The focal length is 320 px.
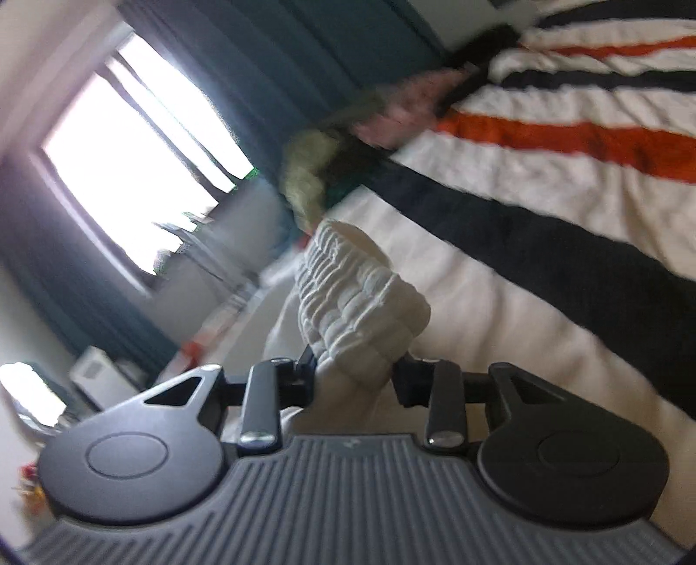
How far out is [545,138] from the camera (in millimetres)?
377

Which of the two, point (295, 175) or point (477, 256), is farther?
point (295, 175)

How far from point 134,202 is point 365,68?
1655 mm

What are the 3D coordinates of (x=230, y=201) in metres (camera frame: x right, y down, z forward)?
(-0.730, -0.421, 1.772)

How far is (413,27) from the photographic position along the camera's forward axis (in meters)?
1.551

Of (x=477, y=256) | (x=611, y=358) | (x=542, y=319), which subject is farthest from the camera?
(x=477, y=256)

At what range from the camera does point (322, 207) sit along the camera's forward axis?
1.358m

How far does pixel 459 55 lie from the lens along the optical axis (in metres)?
1.502

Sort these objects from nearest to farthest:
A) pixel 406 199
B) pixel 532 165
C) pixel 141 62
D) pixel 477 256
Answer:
pixel 477 256
pixel 532 165
pixel 406 199
pixel 141 62

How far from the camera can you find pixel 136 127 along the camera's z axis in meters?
1.570

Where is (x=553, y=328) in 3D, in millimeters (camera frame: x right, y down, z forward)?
(133, 38, 188)

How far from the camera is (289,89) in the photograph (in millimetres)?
1526

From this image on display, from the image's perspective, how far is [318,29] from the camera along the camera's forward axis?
1457 millimetres

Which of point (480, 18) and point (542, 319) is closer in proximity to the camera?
point (542, 319)

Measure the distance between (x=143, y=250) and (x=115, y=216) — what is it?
1.035ft

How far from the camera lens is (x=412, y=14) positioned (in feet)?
4.956

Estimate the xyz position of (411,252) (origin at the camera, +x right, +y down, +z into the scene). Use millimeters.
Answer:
(74, -27, 421)

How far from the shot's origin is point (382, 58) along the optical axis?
5.211ft

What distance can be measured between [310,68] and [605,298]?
5.961ft

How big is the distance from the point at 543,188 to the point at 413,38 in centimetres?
184.8

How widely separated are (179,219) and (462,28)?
1.907 meters

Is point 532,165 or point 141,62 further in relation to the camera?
point 141,62

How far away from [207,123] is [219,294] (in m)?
1.051
